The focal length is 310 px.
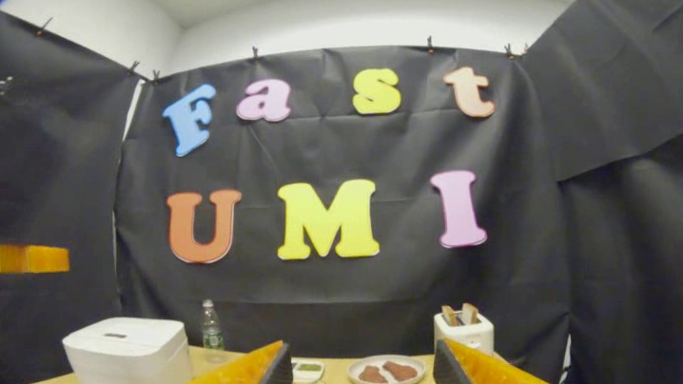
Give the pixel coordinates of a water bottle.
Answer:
(211, 326)

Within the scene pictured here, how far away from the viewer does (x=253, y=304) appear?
0.97 m

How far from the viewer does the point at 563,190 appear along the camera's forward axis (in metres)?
0.94

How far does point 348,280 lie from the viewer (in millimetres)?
977

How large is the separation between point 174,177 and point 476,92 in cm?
131.8

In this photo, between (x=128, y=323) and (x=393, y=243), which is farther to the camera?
(x=393, y=243)

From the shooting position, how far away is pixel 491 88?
3.837ft

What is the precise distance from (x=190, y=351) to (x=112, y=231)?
58.6 centimetres

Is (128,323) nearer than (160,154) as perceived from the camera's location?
Yes

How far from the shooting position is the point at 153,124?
1.15 m

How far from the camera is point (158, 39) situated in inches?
65.66

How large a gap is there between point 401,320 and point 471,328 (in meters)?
0.38

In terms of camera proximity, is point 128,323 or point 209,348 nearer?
point 128,323

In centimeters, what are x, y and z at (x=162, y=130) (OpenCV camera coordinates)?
(-79.2, -32.9, 115.5)

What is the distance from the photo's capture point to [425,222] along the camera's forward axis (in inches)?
39.77

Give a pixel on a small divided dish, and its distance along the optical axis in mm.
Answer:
[305, 369], 705 mm

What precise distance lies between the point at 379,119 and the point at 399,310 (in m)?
0.82

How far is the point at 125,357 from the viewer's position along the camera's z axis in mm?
357

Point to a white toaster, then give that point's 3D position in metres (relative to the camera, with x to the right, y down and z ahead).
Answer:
(466,334), at (0.275, 0.351, 0.561)

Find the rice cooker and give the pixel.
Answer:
(129, 357)

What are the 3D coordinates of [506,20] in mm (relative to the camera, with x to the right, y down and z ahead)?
(1064, -1372, 1517)
